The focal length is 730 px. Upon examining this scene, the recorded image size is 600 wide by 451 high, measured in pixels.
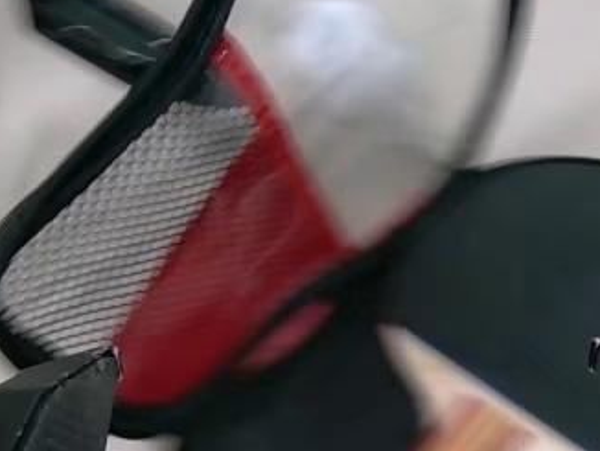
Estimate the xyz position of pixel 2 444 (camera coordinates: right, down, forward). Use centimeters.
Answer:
(-2.9, 2.2, 6.9)

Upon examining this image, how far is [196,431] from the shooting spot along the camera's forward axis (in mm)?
273

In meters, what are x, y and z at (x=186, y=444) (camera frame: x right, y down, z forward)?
(-0.043, 0.084, 0.270)

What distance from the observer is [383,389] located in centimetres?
28.6

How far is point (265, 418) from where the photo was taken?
27.5 centimetres

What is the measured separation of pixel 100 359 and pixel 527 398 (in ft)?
0.757

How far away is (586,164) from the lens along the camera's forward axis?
0.370 metres

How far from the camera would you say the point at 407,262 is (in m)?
0.329

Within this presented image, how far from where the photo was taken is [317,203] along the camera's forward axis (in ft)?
1.004

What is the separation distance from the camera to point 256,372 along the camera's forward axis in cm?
28.9

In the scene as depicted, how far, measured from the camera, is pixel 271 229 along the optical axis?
0.289m

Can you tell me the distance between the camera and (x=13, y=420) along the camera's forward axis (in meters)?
0.072

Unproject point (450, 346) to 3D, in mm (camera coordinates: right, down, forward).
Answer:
(63, 51, 302)
